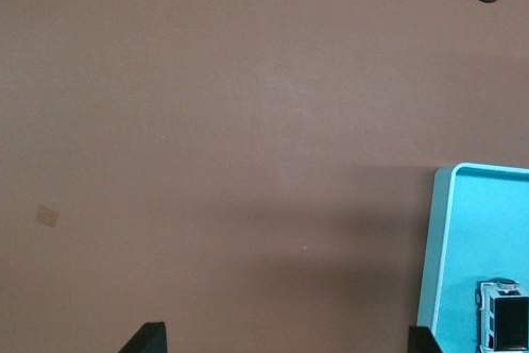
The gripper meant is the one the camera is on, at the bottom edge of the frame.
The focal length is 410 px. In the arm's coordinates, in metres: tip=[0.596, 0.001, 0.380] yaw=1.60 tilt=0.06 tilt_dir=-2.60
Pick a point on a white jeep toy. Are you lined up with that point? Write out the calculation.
White jeep toy: at (502, 328)
Going straight down, the gripper lands at: (315, 213)
Gap right in the picture ≈ 0.231 m
Gap up in the picture ≈ -0.137 m
Picture right, in the arm's axes = (cos(yaw), sin(yaw)) = (cos(1.60), sin(1.60)) = (-0.029, 1.000)
Picture up, in the arm's axes = (-sin(yaw), cos(yaw)) = (-1.000, -0.029)
Move = gap right × picture right + gap up × picture up = 0.231 × (-0.029, 1.000) + (-0.137) × (-1.000, -0.029) = (0.130, 0.235) m
New position = tip + move = (0.596, 0.001) + (0.130, 0.235) = (0.726, 0.236) m
Distance to move = √(0.130² + 0.235²) = 0.269 m
Lined up (within 0.02 m)? 0.269 ≥ 0.02, so no
